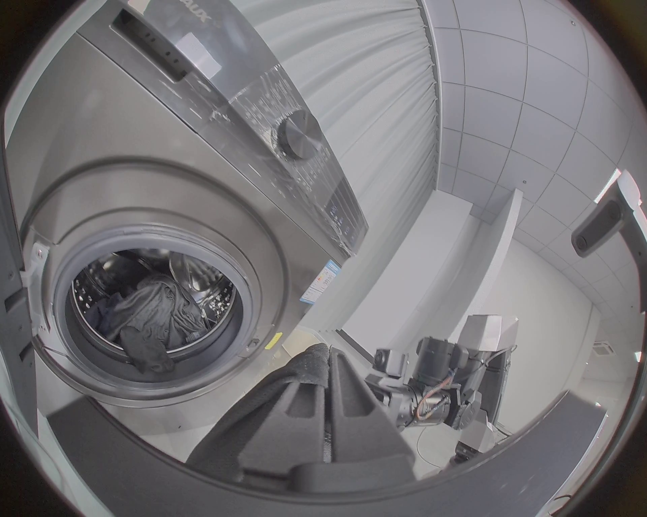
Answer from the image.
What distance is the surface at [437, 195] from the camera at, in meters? Looks like 2.475 m.
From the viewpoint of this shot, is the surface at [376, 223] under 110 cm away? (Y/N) N
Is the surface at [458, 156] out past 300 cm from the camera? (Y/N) N
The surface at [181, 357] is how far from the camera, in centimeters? That's 28.3 cm.
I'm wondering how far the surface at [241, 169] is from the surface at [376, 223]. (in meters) I get 1.579 m.
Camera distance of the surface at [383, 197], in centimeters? Somewhere near 146.8 cm.
